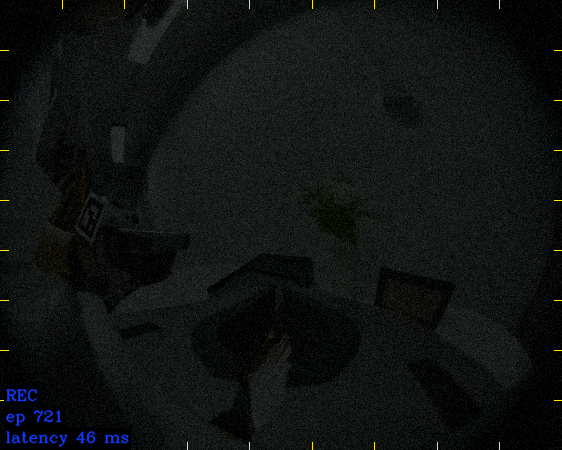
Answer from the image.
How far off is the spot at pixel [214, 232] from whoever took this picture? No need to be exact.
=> About 776 mm.
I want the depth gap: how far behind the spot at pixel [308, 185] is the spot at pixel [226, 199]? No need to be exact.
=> About 399 mm.
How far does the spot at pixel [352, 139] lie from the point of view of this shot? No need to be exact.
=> About 342 mm.
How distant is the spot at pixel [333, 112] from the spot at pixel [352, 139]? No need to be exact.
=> About 117 mm.
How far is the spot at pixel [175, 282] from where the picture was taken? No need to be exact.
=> About 458 mm.
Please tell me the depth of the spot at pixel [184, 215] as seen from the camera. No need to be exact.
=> About 1004 mm.
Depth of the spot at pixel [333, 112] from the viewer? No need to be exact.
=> About 350 mm.
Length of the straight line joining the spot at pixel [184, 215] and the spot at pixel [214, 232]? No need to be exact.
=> About 493 mm.
